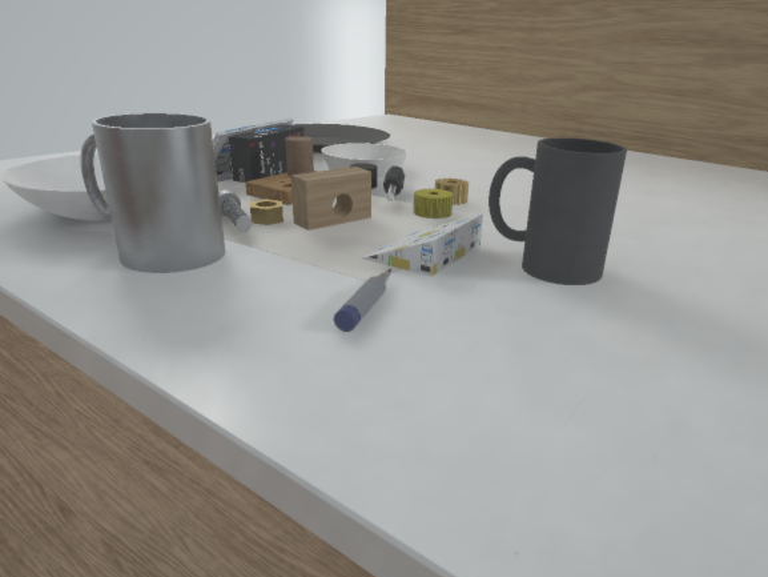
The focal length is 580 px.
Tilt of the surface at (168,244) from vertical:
0 deg
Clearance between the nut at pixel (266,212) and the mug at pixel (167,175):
0.063 meters
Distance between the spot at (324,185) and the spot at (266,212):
0.065 meters
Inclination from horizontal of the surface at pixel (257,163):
89 deg
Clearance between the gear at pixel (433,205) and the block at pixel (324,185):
0.051 meters
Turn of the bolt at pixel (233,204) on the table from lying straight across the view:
66 deg
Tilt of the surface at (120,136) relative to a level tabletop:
90 deg
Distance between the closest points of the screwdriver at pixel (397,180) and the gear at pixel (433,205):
0.024 meters
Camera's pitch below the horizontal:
24 deg
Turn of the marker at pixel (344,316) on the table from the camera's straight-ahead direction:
18 deg
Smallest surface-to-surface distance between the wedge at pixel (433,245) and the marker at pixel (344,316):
0.023 meters
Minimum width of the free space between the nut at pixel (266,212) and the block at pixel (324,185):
0.011 meters
